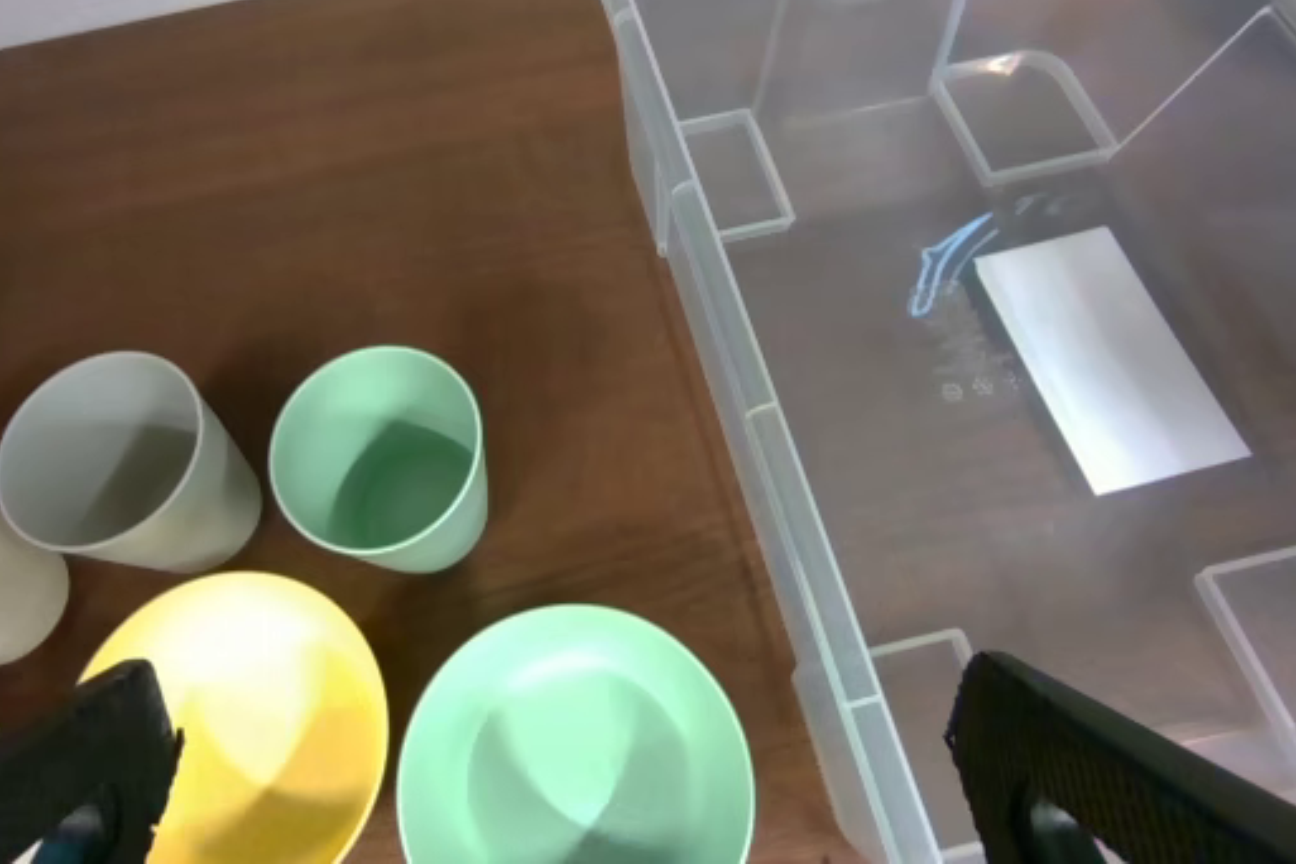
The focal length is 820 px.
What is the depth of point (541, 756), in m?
0.32
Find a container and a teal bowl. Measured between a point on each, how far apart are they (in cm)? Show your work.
Container: pixel (948, 135), depth ≈ 43.0 cm
Teal bowl: pixel (577, 764), depth ≈ 31.9 cm
Gap in the image plane ≈ 34.5 cm
Depth gap = 43.0 - 31.9 = 11.1 cm
Straight-line distance = sqrt(gap in the image plane^2 + depth gap^2) = sqrt(34.5^2 + 11.1^2) = 36.2 cm
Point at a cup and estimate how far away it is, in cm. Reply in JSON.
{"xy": [380, 486], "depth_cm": 36.6}
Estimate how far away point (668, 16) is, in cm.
38.0
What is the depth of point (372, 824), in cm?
31.8
